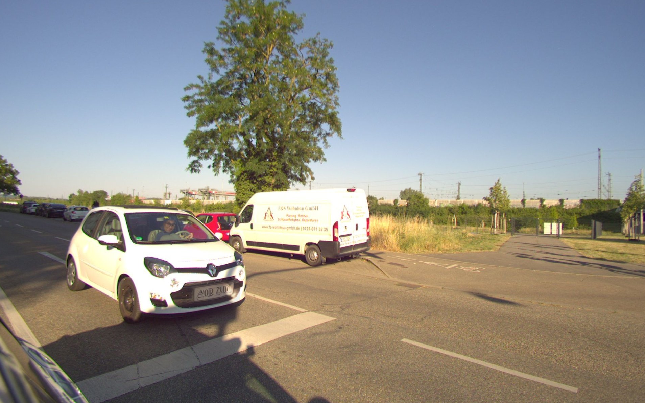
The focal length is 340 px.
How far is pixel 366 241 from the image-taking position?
11.6 metres

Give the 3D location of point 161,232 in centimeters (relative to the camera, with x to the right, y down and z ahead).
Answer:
(-283, 53, 585)

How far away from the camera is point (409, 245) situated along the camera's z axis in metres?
14.7

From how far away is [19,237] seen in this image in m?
14.8

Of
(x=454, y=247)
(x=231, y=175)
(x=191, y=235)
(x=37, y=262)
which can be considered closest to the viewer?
(x=191, y=235)

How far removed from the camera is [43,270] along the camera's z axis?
7.45m

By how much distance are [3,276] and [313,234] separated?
7.40m

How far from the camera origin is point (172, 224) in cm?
594

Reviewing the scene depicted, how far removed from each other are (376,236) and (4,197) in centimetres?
7425

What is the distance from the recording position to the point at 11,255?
9455 mm

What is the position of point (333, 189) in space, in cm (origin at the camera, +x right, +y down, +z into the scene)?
(34, -37, 1076)

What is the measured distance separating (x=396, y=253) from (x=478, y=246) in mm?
8420

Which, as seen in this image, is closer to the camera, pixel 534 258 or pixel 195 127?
pixel 534 258

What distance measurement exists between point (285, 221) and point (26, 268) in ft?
22.4

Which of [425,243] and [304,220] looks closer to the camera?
[304,220]

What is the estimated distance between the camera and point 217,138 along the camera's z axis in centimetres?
2440

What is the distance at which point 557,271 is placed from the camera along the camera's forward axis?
1069 cm

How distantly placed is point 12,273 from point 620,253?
79.3 ft

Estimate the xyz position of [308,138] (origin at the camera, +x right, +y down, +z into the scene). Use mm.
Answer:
(-1006, -4320, 23707)

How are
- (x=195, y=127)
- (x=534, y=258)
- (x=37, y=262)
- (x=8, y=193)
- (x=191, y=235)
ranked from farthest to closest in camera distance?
(x=8, y=193), (x=195, y=127), (x=534, y=258), (x=37, y=262), (x=191, y=235)

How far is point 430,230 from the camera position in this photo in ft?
62.2

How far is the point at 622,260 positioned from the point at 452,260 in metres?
7.61
